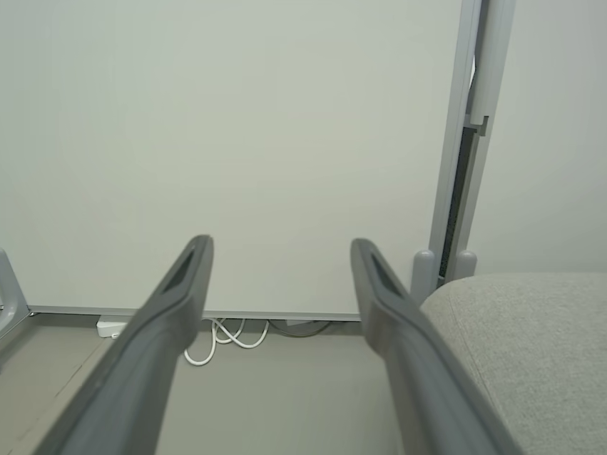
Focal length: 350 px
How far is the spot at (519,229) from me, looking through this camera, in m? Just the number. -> 0.697
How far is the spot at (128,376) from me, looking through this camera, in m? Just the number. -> 0.063
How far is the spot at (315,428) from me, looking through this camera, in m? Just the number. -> 0.628
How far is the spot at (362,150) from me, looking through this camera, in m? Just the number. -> 0.645
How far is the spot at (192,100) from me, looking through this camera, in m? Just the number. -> 0.616
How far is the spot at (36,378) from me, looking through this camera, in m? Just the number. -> 0.718
